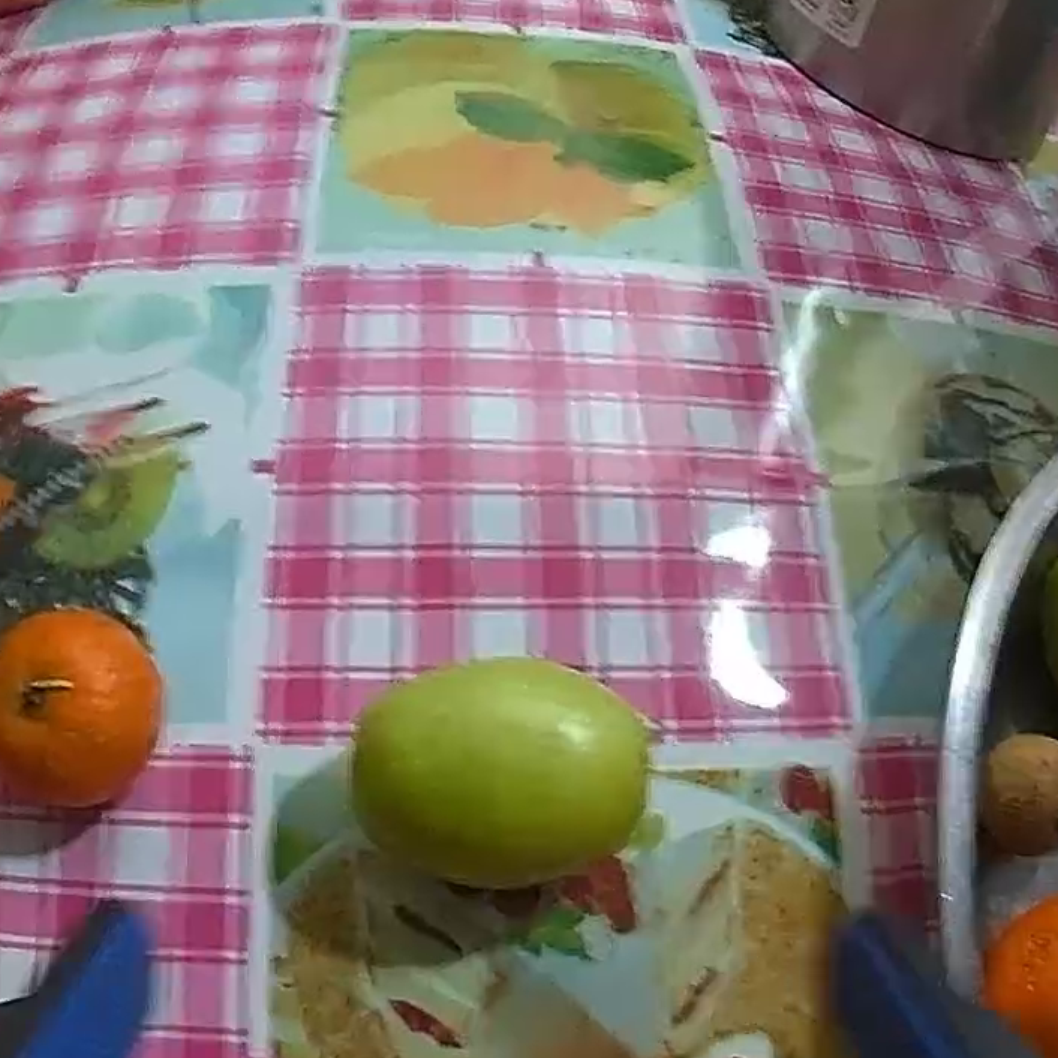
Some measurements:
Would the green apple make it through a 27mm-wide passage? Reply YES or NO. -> NO
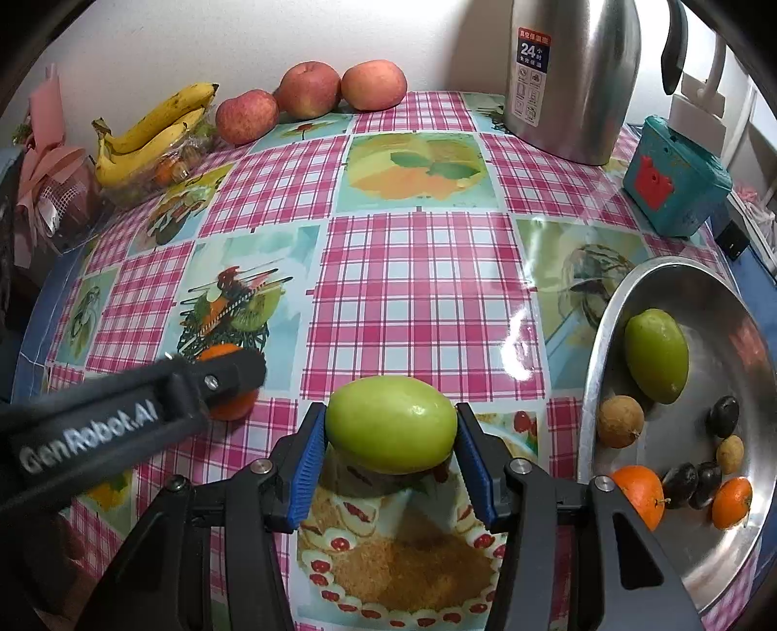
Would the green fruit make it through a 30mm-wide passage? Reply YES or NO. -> NO
